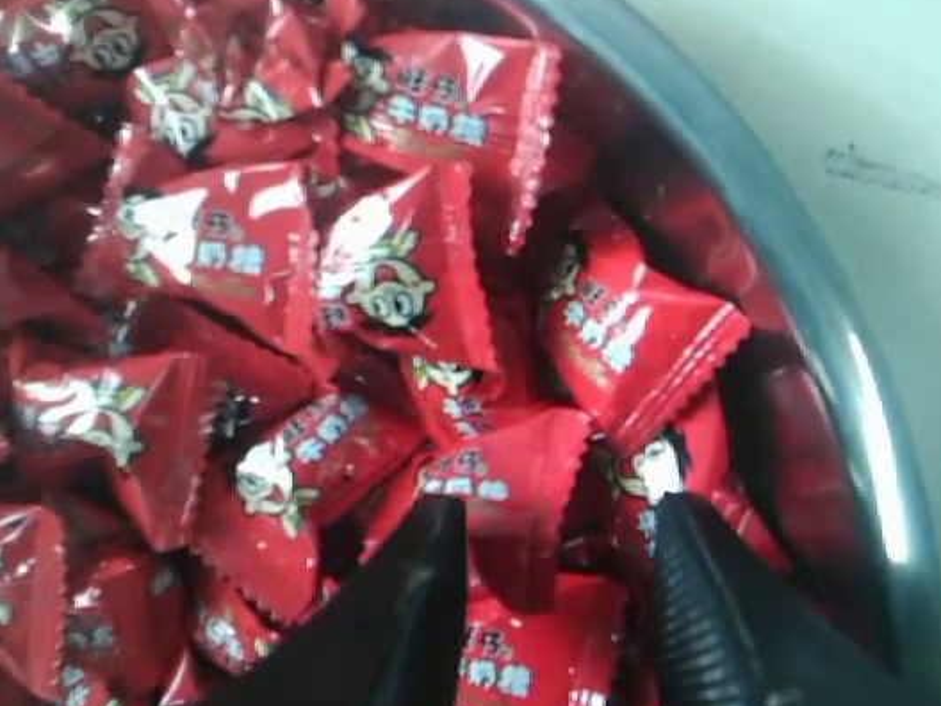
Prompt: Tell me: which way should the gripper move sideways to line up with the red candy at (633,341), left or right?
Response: right

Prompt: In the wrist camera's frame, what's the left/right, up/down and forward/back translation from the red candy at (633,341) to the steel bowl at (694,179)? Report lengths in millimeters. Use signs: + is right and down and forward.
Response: (7, -22, -14)

